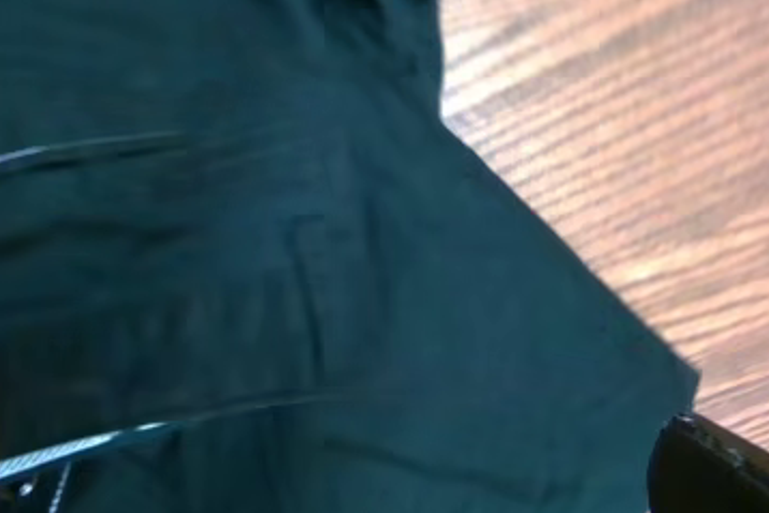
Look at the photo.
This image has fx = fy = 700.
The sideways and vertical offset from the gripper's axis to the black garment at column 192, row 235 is 0.053 m to the left and 0.067 m down.
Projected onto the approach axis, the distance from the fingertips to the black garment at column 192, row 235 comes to 0.173 m.
